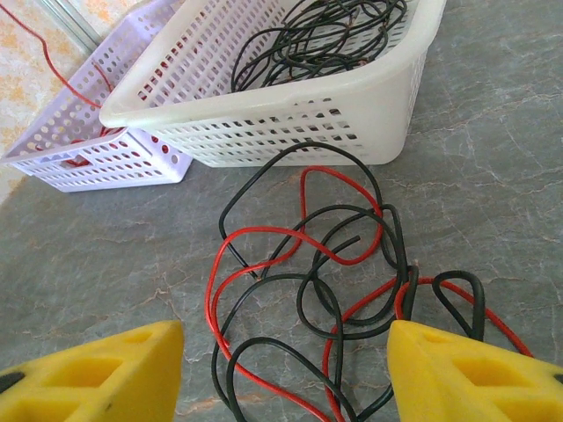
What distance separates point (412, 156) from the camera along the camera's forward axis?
0.249 meters

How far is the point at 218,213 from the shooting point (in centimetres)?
30.9

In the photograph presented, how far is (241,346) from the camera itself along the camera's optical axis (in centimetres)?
21.4

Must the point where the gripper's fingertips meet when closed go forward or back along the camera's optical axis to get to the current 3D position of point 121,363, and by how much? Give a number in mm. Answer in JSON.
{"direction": "back", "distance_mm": 25}

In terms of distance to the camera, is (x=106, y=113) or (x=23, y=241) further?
(x=23, y=241)

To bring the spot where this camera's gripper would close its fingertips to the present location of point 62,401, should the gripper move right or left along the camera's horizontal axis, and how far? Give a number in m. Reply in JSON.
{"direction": "left", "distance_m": 0.038}

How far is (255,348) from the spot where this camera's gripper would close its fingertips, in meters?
0.137

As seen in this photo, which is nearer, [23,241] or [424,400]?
[424,400]

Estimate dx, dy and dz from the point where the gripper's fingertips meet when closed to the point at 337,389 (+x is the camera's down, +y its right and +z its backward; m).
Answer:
(0.056, 0.026, -0.077)

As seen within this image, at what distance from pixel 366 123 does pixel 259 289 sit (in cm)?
13.3

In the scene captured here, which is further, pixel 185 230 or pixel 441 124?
pixel 185 230

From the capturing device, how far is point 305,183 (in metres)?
0.281

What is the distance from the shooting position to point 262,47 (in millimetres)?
417

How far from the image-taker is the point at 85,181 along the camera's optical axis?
1.354 ft

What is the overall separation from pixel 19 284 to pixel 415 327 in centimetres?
46.3

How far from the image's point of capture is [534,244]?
180 millimetres

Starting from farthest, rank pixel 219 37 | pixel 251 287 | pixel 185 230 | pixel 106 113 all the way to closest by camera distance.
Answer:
1. pixel 219 37
2. pixel 185 230
3. pixel 106 113
4. pixel 251 287

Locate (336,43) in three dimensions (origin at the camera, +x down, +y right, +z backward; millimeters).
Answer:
(-166, 52, -345)

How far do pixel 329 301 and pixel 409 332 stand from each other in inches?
5.38

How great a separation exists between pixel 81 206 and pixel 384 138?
39.3 centimetres

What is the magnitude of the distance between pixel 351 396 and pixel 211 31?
1.184 feet

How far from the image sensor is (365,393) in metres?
0.177

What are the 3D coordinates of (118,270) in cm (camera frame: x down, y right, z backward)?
(6.0, -16.0, -32.8)

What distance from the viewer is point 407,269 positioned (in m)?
0.196

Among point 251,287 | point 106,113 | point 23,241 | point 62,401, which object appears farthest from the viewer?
point 23,241

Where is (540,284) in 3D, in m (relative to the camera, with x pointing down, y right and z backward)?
(0.038, 0.127, -0.169)

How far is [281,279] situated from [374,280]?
2.53 inches
